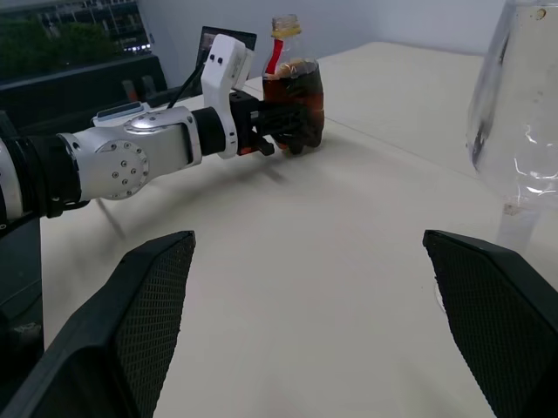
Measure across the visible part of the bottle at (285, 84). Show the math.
True size: about 6.7 cm
Edge pixels: (264, 87), (321, 81)
Size in pixels = sqrt((321 - 264)^2 + (87 - 81)^2) = 57 px
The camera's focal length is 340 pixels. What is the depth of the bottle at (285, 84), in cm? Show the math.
Depth = focal length * true size / size in pixels = 340 * 6.7 / 57 = 40.0 cm
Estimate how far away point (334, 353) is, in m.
0.208
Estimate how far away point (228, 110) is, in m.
0.355
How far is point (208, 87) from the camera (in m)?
0.349
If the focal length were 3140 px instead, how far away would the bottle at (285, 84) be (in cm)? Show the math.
Depth = focal length * true size / size in pixels = 3140 * 6.7 / 57 = 369.1 cm
